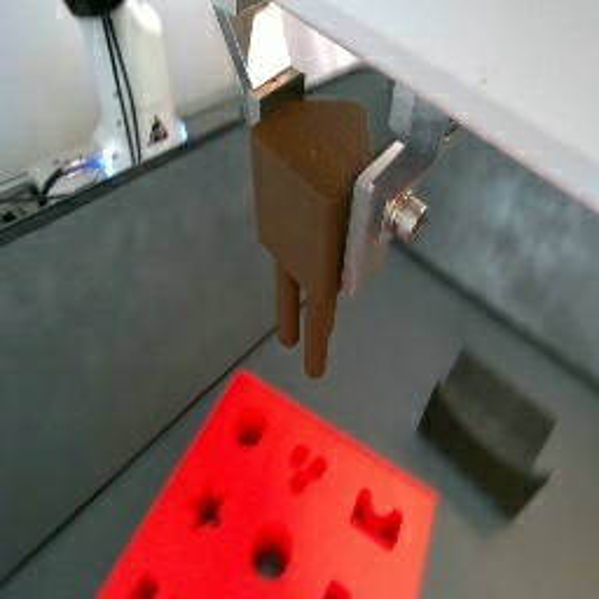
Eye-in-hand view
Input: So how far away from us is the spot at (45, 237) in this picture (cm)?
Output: Estimated at 36.7 centimetres.
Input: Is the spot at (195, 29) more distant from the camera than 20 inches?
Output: yes
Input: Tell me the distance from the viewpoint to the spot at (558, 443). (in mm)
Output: 450 millimetres or so.
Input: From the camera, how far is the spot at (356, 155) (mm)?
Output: I'd say 122 millimetres.
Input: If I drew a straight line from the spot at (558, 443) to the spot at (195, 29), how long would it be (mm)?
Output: Estimated: 1009 millimetres.
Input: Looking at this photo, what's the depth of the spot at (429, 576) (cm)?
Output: Maybe 36.0 centimetres.
